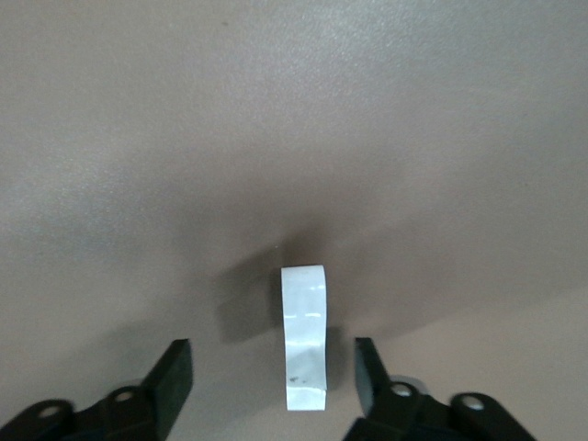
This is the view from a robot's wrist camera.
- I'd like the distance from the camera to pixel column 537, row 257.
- Roughly 16.3 centimetres.
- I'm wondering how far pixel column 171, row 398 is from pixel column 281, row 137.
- About 10.7 centimetres apart.
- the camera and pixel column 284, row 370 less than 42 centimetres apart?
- Yes
